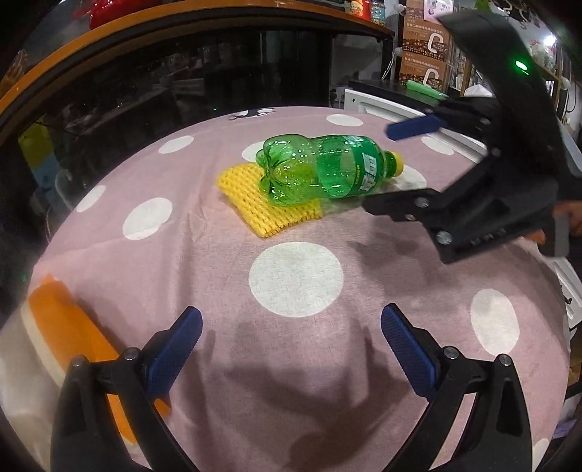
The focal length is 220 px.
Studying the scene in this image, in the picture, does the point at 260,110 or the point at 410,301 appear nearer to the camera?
the point at 410,301

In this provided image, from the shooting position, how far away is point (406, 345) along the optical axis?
80mm

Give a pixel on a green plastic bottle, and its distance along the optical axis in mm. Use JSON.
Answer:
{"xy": [327, 168], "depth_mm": 172}

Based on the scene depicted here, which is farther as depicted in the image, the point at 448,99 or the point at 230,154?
the point at 230,154

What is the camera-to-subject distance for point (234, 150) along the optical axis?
302 millimetres

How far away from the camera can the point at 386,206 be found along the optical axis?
13.6cm

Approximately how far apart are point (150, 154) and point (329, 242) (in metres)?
0.371

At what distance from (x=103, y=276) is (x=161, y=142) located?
0.321m

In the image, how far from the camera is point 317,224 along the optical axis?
20.1cm

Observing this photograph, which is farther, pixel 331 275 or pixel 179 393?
pixel 331 275

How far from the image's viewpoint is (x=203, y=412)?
0.102 metres

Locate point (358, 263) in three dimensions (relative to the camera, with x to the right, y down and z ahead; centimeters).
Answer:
(5.3, 1.6, 17.2)

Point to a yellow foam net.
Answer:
(265, 204)

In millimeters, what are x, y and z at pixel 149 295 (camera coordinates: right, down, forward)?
(-118, 43, 154)

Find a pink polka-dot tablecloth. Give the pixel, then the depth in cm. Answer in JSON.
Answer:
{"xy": [291, 363], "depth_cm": 12.5}

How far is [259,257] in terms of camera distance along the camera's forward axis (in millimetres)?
178

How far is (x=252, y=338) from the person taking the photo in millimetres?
136

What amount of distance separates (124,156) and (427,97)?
1.186 metres

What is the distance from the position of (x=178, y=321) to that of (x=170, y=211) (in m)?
0.167

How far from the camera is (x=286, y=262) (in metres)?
0.175
